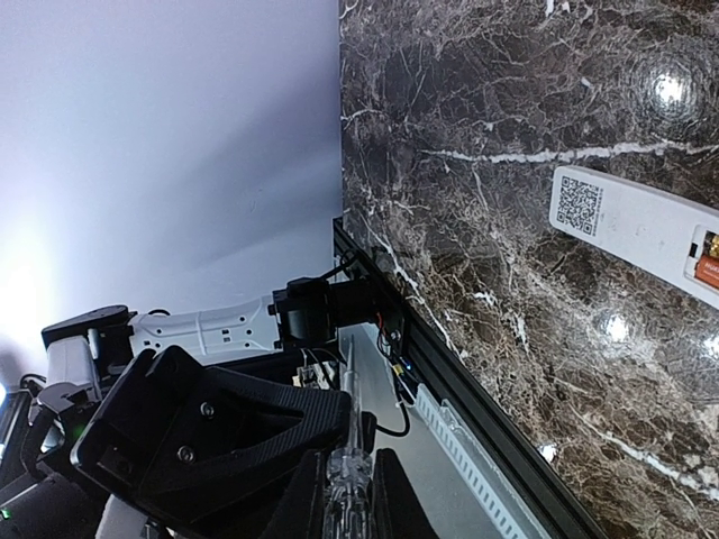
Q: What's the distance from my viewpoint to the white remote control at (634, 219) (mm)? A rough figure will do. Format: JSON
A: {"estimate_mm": 142}
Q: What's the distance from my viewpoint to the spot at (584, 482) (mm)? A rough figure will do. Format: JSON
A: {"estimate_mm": 205}
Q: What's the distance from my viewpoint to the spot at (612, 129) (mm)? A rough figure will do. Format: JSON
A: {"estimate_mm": 160}
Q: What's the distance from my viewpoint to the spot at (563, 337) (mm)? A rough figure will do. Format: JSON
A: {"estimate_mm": 223}
